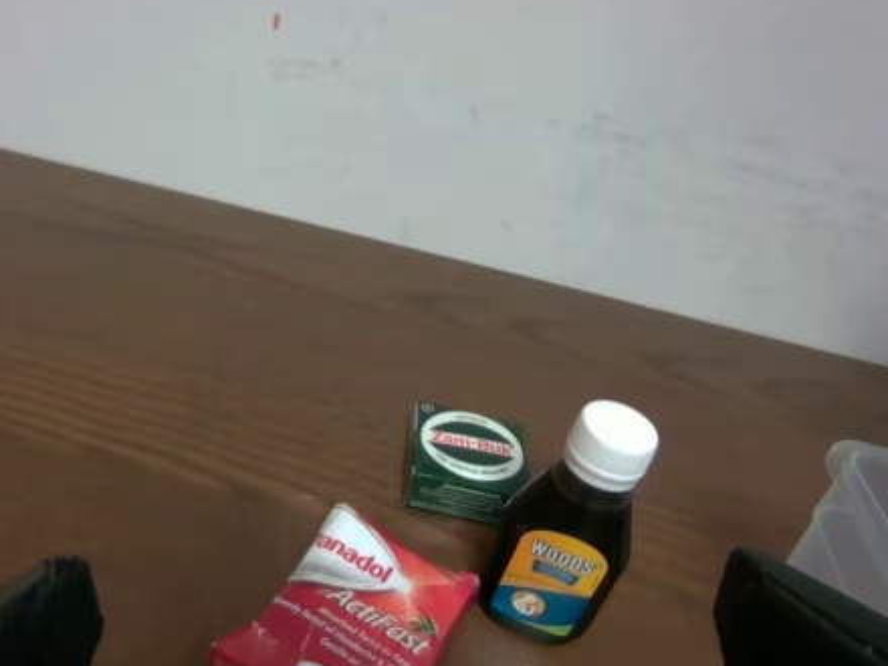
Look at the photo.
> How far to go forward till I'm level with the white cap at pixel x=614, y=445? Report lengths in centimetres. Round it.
12
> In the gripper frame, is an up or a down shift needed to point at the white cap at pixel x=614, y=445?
down
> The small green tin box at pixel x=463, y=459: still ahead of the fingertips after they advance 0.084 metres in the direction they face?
yes
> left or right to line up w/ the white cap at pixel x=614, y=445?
right
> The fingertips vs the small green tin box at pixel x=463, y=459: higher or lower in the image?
lower
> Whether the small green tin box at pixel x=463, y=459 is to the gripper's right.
yes
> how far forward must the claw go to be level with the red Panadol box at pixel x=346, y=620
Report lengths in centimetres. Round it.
10
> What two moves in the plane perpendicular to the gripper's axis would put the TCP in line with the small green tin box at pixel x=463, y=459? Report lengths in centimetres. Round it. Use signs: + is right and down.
(4, 12)
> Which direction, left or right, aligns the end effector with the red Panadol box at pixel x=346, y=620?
left
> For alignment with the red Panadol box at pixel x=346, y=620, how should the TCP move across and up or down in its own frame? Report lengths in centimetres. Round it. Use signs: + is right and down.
(-2, 12)
